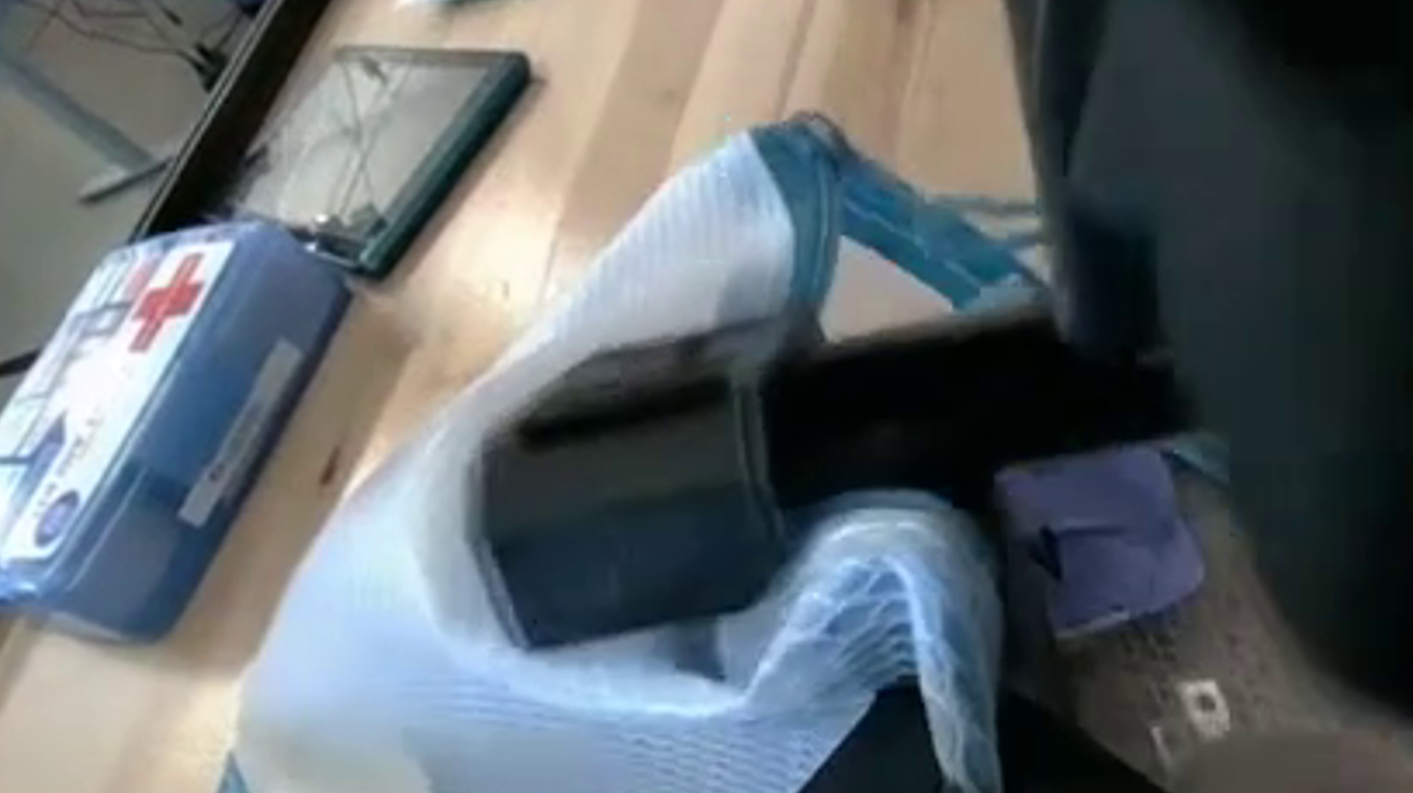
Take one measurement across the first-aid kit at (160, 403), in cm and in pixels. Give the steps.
Real span ~ 15.7 cm
Edge pixels: (30, 608), (274, 225)
Span in the image = sqrt((274 - 30)**2 + (608 - 225)**2) = 454 px
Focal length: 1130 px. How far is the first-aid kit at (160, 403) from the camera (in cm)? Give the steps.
Distance from the camera = focal length * real span / span in the image = 1130 * 15.7 / 454 = 39.1 cm
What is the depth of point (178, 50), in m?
3.56
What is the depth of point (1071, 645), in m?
0.21
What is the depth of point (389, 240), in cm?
43.1
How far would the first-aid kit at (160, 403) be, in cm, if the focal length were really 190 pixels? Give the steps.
Distance from the camera = focal length * real span / span in the image = 190 * 15.7 / 454 = 6.6 cm
